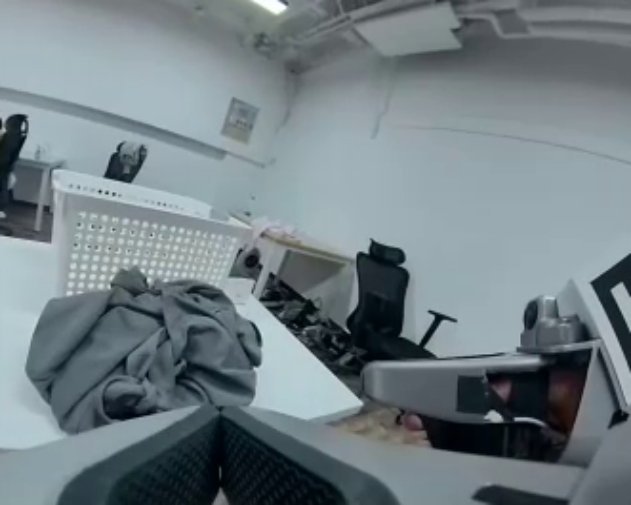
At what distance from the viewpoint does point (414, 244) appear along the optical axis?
2.506 metres

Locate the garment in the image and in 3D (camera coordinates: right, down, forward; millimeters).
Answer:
(140,351), at (-166, 99, 234)

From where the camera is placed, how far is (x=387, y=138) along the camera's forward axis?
290.8cm

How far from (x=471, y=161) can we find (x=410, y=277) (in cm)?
104.6

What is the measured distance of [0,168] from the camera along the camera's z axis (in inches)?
51.62

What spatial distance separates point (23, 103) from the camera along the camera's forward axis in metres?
1.968

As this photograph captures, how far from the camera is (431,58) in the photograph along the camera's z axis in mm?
2700

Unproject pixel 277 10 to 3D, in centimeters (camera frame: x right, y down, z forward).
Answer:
(-18.8, -227.6, 230.4)

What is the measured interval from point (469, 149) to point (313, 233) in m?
1.738

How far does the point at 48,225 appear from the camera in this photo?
2187 mm

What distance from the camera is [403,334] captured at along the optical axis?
2.379 metres

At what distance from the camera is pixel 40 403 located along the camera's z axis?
7.30 inches

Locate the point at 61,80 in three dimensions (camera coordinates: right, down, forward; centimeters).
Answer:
(-270.2, -211.1, 217.3)

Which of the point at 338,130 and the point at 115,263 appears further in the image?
the point at 338,130

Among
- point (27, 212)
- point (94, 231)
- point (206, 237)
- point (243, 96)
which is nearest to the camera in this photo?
point (94, 231)

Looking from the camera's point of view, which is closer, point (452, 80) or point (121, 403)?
point (121, 403)

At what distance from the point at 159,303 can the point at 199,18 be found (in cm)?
431.4

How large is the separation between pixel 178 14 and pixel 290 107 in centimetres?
203.1
